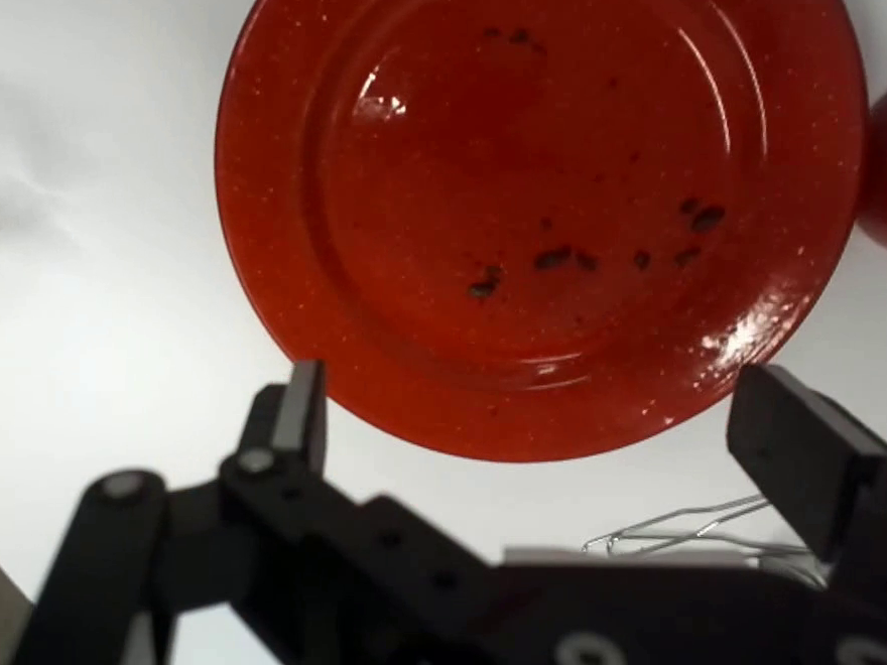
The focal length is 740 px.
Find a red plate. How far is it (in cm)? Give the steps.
Position in the image: (540, 132)
Edge pixels: (219, 200), (855, 200)
Span in the image = 855 − 219 = 636 px
Physical span ≈ 26.0 cm
Depth = focal length × physical span ÷ span in the image = 740 × 26.0 ÷ 636 = 30.3 cm
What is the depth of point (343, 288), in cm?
34.2
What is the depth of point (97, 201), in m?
0.356
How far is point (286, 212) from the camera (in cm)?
32.6
